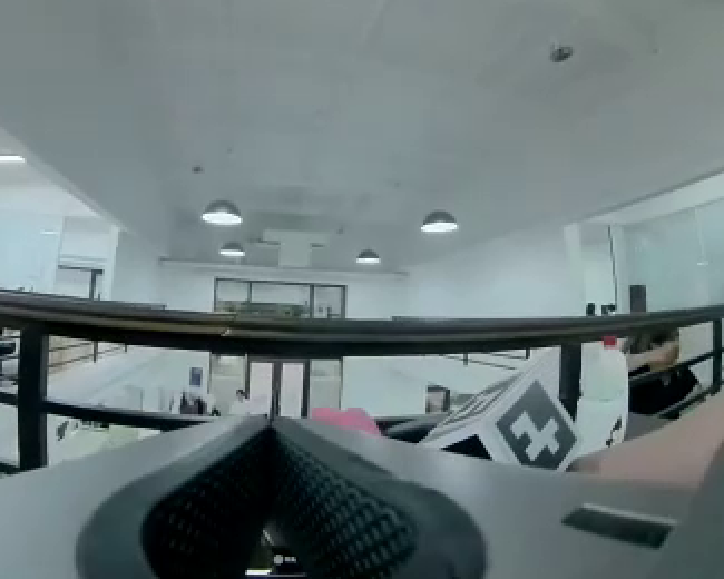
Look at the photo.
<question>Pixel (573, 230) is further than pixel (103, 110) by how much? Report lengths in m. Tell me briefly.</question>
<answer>Estimated 2.12 meters.</answer>
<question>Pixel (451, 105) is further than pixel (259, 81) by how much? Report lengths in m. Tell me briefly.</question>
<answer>Estimated 0.69 meters.</answer>
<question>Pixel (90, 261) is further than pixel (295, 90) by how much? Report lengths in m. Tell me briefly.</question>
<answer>Estimated 0.70 meters.</answer>
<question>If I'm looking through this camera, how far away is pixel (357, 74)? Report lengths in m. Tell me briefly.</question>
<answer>3.33 meters, roughly.</answer>
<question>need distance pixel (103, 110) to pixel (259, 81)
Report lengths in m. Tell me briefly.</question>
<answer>Estimated: 1.79 meters.</answer>
